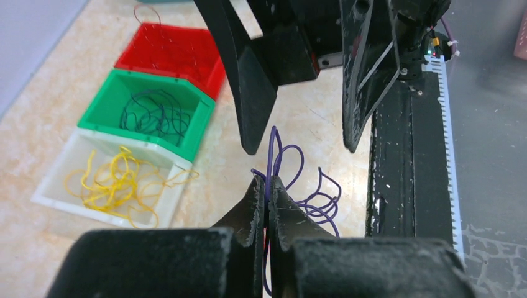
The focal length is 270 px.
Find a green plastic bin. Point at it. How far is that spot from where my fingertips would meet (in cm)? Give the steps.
Where the fingertips would meet: pixel (267, 184), depth ≈ 14.9 cm
Green plastic bin: pixel (127, 84), depth ≈ 47.6 cm
Ahead = object depth − fingertip depth = 47.6 − 14.9 = 32.7 cm
Right of the fingertips ≈ -25.1 cm
Down from the fingertips ≈ -13.5 cm
Distance = √(ahead² + right² + down²) = √(32.7² + (-25.1)² + (-13.5)²) = 43.4 cm
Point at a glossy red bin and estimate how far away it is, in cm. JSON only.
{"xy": [171, 51], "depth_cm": 54.2}
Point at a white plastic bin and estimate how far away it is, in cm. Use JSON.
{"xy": [86, 141], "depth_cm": 41.8}
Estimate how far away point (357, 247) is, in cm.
3.3
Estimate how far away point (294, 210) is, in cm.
9.6
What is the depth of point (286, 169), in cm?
45.0
